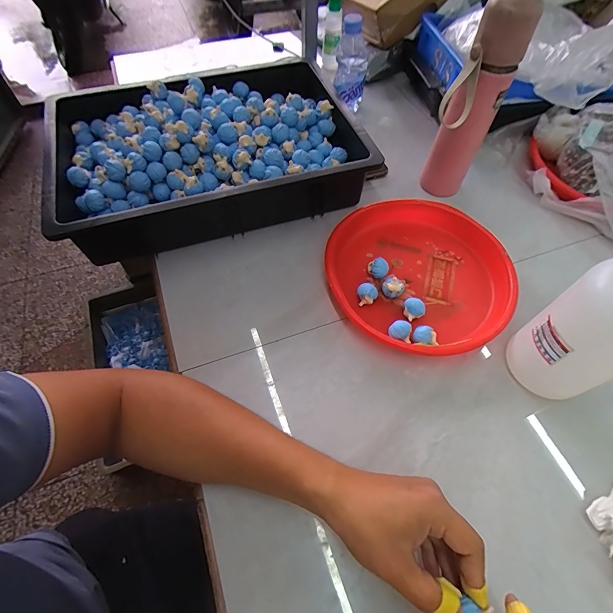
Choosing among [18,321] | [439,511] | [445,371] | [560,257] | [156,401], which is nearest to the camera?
[439,511]

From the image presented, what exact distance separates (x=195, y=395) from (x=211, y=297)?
0.17m

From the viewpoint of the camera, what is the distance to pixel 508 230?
0.56 metres

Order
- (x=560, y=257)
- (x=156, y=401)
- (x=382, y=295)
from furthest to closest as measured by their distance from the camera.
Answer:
(x=560, y=257) → (x=382, y=295) → (x=156, y=401)

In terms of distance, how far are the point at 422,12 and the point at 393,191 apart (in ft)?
1.33

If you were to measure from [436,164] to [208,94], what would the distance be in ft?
1.25

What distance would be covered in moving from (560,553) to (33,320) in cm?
151.0

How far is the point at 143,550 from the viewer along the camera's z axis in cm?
46.8

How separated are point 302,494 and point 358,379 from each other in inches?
6.45

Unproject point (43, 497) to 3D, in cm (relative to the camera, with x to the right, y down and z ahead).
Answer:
(-72.7, 52.8, 97.1)

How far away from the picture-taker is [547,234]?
561mm

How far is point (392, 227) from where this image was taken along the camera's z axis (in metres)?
0.54

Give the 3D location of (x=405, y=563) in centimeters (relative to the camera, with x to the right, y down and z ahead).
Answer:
(7.5, 19.5, 26.7)

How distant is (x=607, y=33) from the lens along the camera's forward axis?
55.2 cm

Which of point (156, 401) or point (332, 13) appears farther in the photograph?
point (332, 13)

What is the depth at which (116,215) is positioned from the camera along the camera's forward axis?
0.42 meters

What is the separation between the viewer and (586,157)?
0.55 metres

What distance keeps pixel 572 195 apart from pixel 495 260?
0.21 meters

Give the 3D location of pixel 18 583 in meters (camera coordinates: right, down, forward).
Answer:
(-0.224, 0.216, 0.273)

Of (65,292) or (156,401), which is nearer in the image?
(156,401)

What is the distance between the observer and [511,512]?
358mm

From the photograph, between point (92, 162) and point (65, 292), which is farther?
point (65, 292)

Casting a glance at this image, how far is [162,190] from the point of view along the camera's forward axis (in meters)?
0.50
